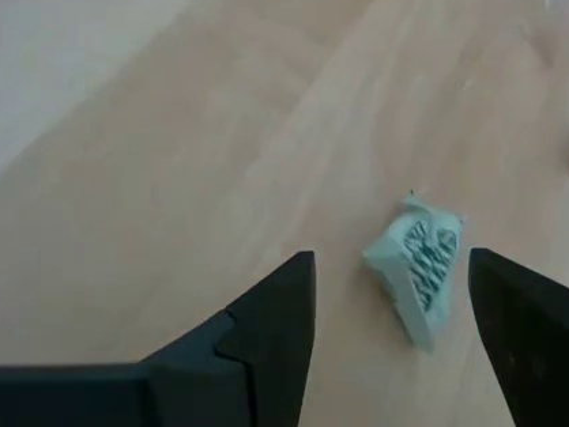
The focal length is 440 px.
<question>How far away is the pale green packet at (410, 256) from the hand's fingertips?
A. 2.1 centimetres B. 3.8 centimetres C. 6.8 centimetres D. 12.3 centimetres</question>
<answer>A</answer>
